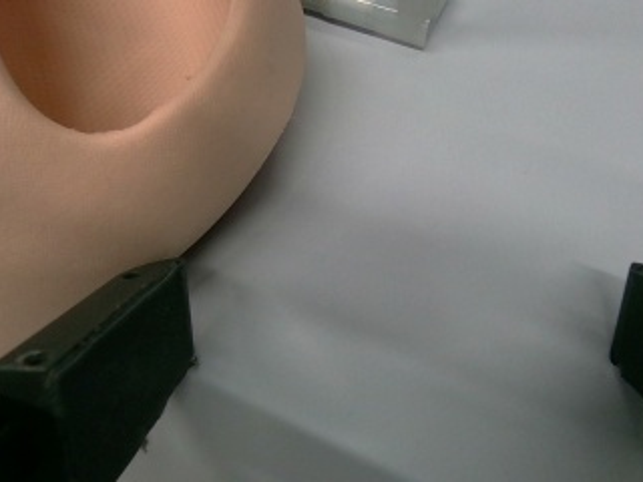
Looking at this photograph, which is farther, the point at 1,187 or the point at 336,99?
the point at 336,99

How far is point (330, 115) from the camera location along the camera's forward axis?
13.4 centimetres

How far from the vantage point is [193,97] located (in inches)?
3.48

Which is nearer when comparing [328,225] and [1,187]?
[1,187]

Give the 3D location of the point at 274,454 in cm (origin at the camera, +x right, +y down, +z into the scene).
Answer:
(-1.0, 4.7, 9.6)

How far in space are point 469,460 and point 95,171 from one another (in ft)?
0.315

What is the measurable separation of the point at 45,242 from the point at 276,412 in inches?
2.32

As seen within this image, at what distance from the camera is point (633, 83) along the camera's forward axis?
0.129 m

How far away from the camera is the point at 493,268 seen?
10.8 centimetres

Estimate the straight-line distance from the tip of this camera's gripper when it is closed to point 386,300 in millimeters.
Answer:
9

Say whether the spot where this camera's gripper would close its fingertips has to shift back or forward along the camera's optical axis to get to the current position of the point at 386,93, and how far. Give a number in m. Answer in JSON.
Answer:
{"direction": "forward", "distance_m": 0.024}

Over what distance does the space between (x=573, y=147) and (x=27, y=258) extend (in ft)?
0.451

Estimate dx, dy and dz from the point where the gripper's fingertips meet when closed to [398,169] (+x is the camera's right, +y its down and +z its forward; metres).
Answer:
(0.004, -0.027, 0.012)

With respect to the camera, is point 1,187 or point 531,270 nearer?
point 1,187

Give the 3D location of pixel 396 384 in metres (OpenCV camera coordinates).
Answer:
(0.017, 0.033, 0.099)

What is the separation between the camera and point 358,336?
10.5 centimetres

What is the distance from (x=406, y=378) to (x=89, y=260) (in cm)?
7.1

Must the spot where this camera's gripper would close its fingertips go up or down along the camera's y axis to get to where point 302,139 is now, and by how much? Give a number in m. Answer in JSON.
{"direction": "up", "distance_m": 0.037}

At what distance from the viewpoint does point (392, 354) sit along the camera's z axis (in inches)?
4.02

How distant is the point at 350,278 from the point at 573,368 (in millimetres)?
57

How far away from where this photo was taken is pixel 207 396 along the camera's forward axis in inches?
3.99

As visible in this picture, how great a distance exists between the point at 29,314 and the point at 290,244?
0.058m

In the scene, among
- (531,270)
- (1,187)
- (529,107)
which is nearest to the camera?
(1,187)

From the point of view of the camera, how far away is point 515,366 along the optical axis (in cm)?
9.8

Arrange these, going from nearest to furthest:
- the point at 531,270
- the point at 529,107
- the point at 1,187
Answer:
1. the point at 1,187
2. the point at 531,270
3. the point at 529,107

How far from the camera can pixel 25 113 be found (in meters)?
0.080

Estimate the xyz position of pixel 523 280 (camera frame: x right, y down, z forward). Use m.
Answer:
(0.051, 0.010, 0.106)
